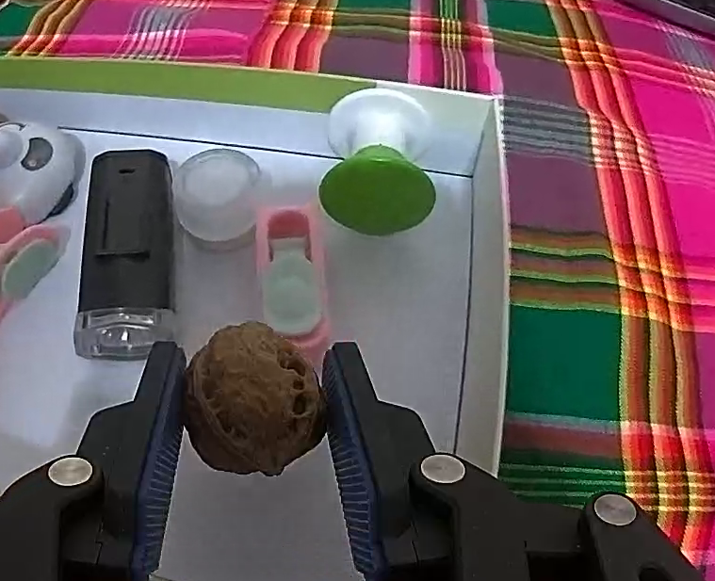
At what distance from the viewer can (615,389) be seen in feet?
0.508

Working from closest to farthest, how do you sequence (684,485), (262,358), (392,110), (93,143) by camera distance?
(262,358) → (684,485) → (392,110) → (93,143)

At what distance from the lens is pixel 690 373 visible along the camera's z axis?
15.8cm

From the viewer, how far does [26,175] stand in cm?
16.4

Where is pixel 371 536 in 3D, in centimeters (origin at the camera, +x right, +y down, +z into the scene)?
(0.3, 3.5, 7.7)

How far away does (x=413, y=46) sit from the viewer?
0.236m

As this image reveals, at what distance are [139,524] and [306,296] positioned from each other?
0.078 meters

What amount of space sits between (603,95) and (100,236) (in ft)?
0.685

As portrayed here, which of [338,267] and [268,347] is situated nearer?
[268,347]

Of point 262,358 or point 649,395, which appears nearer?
point 262,358

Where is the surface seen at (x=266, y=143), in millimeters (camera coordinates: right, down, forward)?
(-30, -49, 189)

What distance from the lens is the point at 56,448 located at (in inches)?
5.33

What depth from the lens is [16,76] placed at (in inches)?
6.98

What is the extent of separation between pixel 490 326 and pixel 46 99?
0.173 meters

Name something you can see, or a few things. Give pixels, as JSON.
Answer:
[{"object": "shallow tray", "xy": [479, 243]}]

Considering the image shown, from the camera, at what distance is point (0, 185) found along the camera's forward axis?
161 mm

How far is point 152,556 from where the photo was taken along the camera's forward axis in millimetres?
74

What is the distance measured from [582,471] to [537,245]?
0.242 ft
